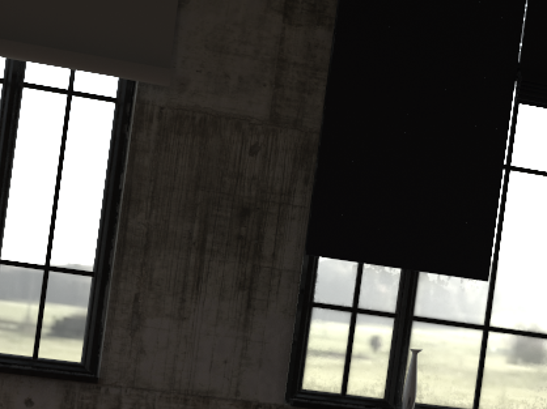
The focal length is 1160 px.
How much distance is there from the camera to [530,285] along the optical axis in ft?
24.8

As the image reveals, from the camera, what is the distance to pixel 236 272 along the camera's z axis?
273 inches

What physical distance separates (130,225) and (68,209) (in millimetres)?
376

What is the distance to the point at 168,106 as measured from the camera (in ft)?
22.6

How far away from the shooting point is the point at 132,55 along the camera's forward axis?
6.78m

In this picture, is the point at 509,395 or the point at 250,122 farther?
the point at 509,395

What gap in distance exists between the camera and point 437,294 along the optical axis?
24.2 feet

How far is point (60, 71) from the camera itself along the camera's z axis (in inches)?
269

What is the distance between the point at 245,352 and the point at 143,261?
32.3 inches

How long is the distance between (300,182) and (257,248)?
0.49 metres

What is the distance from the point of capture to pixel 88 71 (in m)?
6.63

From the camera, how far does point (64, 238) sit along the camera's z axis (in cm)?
677

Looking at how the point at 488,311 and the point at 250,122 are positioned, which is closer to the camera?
the point at 250,122

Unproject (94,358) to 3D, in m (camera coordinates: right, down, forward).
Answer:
(-1.05, 0.91, 6.73)

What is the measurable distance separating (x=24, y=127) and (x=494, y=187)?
9.63 feet

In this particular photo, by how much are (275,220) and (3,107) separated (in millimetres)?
1730

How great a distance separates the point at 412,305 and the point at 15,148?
8.62 feet

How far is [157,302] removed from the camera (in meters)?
6.79

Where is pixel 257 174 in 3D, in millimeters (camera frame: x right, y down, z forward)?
(-100, -176, 7001)

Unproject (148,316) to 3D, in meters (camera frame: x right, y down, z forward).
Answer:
(-0.73, 0.66, 6.77)
